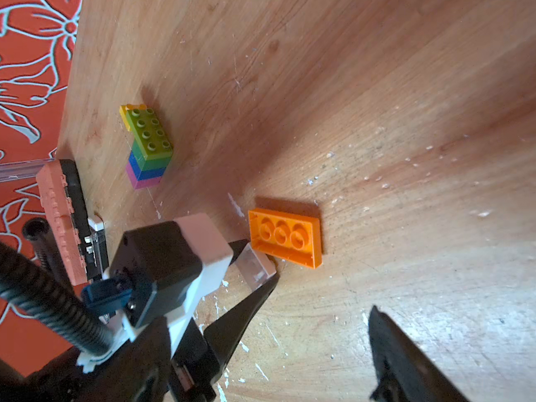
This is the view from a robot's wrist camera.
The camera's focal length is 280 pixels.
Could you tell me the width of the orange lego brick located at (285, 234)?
3.5 cm
